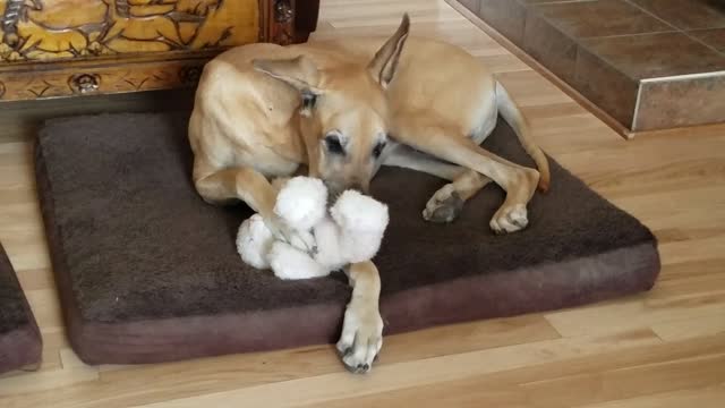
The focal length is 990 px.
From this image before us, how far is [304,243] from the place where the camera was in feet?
6.37

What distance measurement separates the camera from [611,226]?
222 centimetres

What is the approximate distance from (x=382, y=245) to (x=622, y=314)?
532mm

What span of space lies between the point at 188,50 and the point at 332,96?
82cm

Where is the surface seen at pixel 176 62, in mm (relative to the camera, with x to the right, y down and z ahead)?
(-512, -388, 2719)

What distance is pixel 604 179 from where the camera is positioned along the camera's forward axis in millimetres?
2701

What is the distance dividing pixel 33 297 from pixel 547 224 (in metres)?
1.13

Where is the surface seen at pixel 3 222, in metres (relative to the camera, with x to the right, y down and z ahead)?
(-0.86, 0.04, 2.37)

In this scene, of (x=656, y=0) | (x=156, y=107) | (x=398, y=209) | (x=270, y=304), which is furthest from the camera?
(x=656, y=0)

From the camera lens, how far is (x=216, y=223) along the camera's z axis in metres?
2.23

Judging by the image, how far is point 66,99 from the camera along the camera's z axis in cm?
308

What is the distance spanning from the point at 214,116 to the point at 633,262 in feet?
3.26

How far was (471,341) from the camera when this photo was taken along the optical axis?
1.99 metres

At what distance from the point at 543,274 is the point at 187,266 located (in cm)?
74

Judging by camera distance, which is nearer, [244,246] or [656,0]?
[244,246]

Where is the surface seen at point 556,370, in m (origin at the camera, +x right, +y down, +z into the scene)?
(0.38, 0.32, 1.92)

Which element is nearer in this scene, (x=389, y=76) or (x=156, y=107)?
(x=389, y=76)

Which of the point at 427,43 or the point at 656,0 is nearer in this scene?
the point at 427,43

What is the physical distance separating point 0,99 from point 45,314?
84 cm

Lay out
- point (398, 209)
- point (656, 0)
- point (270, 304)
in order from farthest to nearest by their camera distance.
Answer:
point (656, 0)
point (398, 209)
point (270, 304)

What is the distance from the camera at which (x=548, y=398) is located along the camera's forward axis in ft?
6.01

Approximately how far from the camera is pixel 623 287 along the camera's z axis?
6.98 ft

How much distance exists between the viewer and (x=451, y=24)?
3992mm
